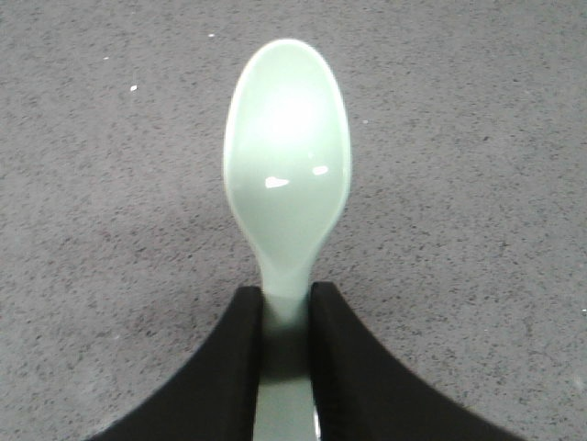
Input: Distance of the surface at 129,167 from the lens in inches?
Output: approx. 15 inches
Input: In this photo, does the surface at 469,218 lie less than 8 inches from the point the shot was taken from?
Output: no
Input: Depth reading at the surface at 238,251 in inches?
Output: approx. 14 inches
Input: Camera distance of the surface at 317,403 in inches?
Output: approx. 4 inches
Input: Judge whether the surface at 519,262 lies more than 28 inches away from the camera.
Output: no
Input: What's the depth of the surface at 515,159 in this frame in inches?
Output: approx. 15 inches
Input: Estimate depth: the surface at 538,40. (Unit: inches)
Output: approx. 17 inches
